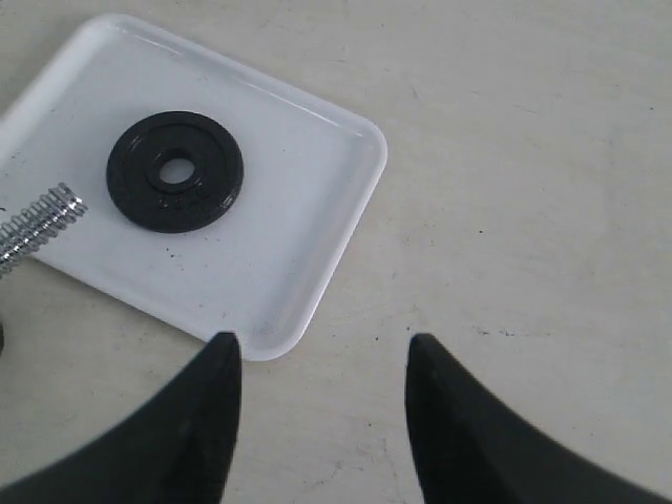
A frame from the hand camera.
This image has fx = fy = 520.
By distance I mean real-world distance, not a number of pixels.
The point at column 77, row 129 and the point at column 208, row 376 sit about 13.5 in from each other.
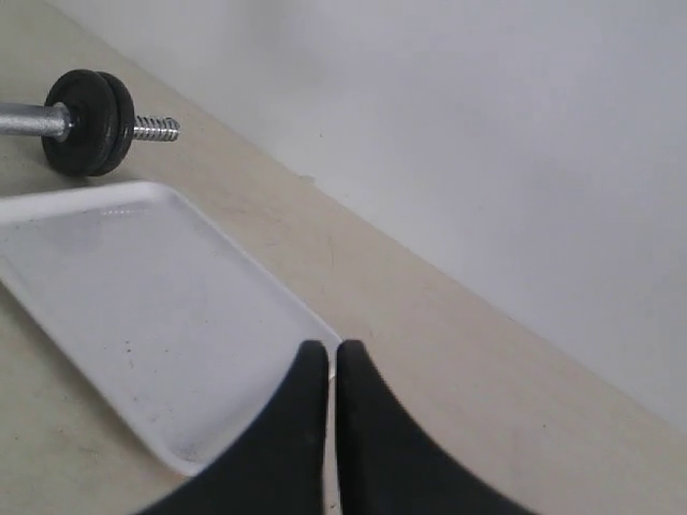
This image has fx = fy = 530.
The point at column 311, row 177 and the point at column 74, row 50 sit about 13.7 in from each other.
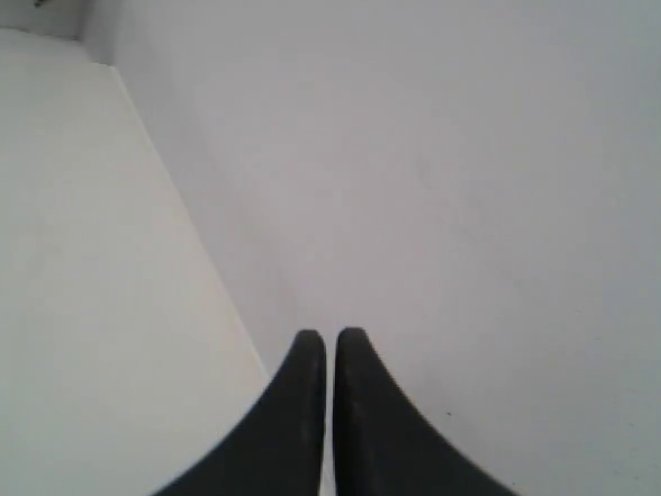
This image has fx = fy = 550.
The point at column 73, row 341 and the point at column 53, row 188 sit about 16.4 in from each other.
